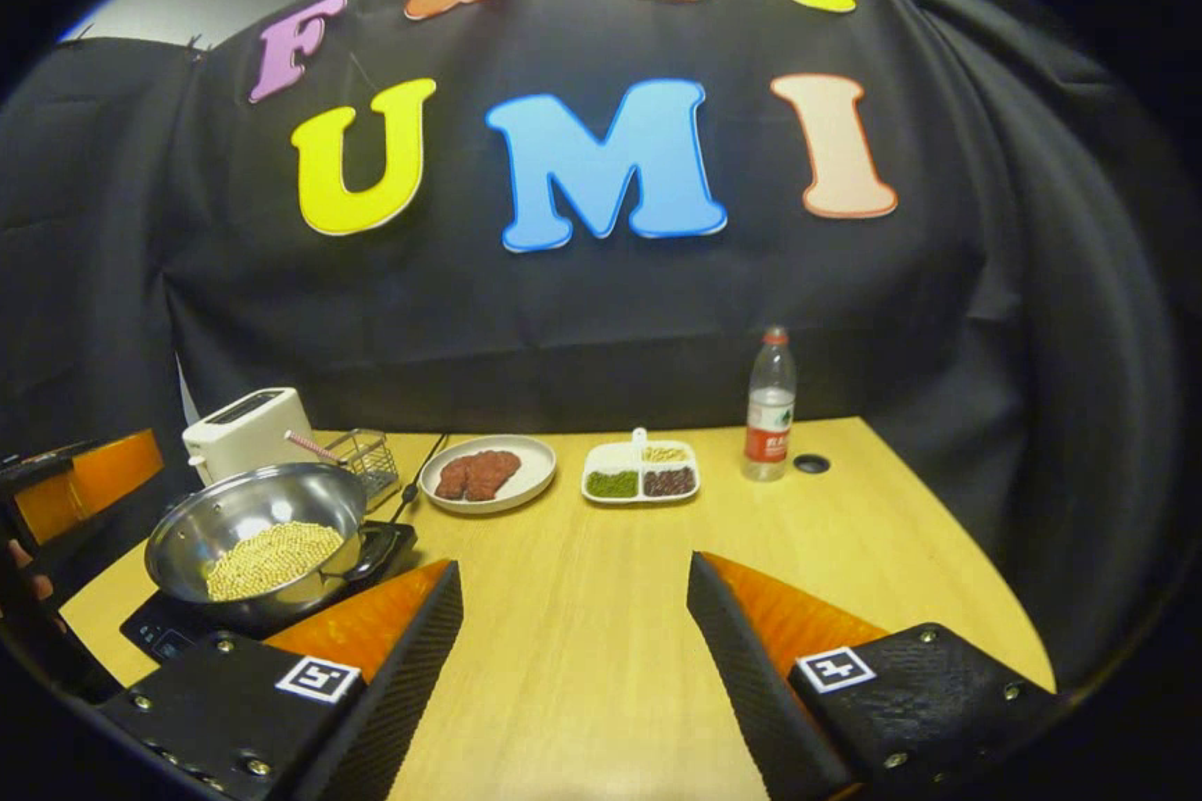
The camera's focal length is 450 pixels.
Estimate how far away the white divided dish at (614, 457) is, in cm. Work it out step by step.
Physical size: about 16.2 cm
Opposite edges: (583, 468), (697, 463)
Apparent size = sqrt((697 - 583)^2 + (468 - 463)^2) = 114 px
Depth = focal length * physical size / apparent size = 450 * 16.2 / 114 = 63.9 cm
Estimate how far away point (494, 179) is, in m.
0.648
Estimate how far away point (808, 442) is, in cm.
63.1
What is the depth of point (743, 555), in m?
0.425
